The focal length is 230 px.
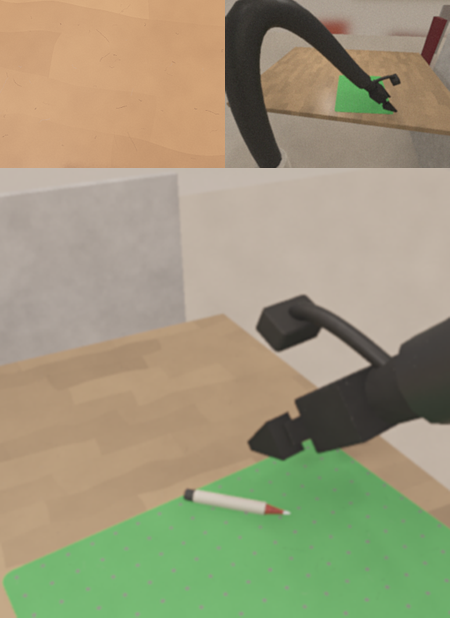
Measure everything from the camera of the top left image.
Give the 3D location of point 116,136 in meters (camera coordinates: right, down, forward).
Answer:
(0.002, 0.031, 0.133)

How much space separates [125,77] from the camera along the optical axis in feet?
0.514

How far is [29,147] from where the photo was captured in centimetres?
12.0

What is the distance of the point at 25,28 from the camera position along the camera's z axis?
16.7 centimetres

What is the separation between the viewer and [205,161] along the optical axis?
134 millimetres

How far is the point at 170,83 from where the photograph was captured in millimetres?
159

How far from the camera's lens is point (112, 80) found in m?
0.154

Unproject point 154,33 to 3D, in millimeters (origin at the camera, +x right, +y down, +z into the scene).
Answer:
(30, -36, 182)

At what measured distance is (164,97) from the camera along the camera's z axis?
153mm

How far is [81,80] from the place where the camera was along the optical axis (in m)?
0.150

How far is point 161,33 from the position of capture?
0.183 metres

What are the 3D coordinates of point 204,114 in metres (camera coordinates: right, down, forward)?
(0.055, 0.020, 0.150)
